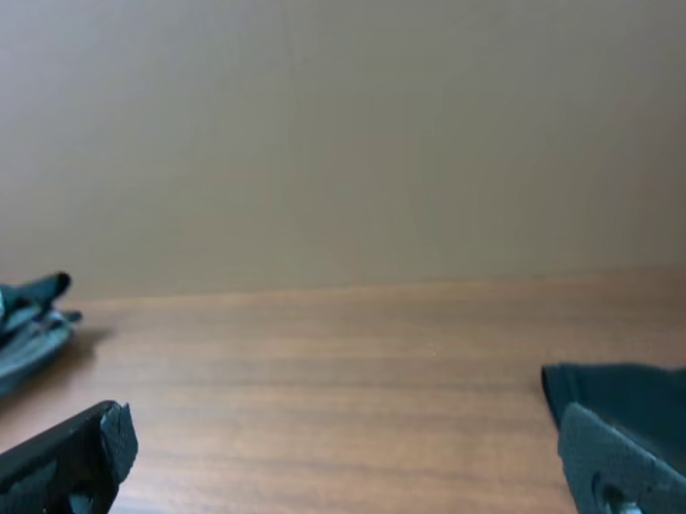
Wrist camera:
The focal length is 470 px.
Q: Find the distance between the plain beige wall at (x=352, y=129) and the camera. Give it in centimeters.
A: 57.5 cm
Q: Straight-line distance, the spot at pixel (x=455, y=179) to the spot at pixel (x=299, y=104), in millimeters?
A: 215 mm
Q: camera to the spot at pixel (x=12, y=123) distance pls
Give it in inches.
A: 27.4 in
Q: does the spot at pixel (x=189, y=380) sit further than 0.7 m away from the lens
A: No
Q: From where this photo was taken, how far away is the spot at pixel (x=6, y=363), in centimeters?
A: 54.6 cm
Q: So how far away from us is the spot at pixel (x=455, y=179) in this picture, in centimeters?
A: 57.2 cm
